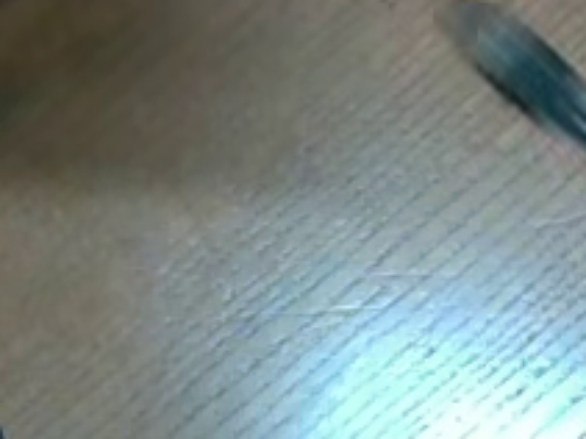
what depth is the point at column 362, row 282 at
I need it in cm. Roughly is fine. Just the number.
21
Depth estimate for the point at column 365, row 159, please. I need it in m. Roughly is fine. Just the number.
0.21
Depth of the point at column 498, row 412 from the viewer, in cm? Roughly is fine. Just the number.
22
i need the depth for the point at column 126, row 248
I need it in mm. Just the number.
208
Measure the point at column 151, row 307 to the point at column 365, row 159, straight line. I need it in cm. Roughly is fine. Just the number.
6
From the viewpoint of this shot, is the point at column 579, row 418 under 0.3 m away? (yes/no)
yes
